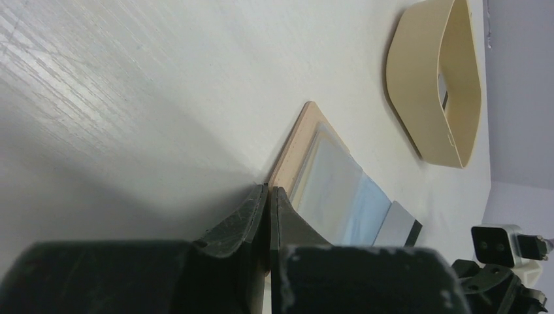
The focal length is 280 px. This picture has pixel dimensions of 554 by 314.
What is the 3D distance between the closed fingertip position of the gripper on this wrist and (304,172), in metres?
0.030

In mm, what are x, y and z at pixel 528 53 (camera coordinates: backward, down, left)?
(-502, -190, -444)

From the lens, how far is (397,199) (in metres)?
0.295

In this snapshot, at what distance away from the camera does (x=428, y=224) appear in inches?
15.30

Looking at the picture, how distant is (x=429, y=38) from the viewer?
0.680 feet

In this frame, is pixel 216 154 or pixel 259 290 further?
pixel 216 154

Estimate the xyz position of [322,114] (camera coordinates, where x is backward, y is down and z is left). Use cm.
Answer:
(-18.0, -2.9, -2.6)

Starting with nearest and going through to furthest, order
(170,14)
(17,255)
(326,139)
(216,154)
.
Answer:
(17,255)
(170,14)
(216,154)
(326,139)

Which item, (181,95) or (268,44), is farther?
(268,44)

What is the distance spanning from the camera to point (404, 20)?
234 mm

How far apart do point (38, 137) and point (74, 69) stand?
2.3 cm

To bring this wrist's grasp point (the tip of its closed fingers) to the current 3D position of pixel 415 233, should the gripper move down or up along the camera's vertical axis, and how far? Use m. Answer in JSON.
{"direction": "down", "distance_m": 0.074}

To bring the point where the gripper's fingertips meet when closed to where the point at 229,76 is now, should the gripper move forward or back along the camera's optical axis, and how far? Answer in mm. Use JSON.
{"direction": "back", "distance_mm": 20}

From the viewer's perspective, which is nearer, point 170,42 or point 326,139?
point 170,42

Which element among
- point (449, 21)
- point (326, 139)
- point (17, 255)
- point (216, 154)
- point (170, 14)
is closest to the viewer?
point (17, 255)

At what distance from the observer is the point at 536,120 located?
1.966 ft

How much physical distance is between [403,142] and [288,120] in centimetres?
17.4

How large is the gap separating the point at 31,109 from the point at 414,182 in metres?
0.336

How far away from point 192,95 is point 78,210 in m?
0.059

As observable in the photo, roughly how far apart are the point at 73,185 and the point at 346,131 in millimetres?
166

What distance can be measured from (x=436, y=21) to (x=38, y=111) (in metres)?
0.244

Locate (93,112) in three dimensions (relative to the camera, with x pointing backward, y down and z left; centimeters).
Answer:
(-9.3, -1.6, 6.2)

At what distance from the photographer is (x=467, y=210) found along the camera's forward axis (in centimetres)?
58.6

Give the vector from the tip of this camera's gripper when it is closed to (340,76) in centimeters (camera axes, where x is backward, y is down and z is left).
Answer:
(-4.4, -7.3, -4.6)

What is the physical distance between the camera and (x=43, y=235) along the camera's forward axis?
0.088 meters

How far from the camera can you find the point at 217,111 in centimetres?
12.7

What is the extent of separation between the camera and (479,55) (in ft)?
1.598
